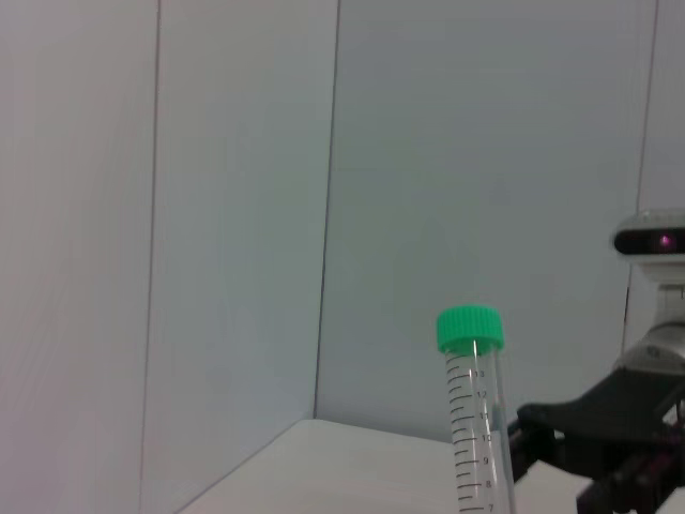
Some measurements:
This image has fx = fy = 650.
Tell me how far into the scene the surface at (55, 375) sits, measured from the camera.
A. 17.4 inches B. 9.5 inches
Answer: A.
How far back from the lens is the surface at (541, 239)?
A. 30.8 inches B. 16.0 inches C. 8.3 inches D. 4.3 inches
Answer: A.
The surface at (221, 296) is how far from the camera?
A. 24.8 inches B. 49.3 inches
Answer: A.
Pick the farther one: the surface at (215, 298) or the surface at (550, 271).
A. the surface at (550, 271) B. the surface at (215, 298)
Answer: A.
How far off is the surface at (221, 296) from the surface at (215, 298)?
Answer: 0.4 inches
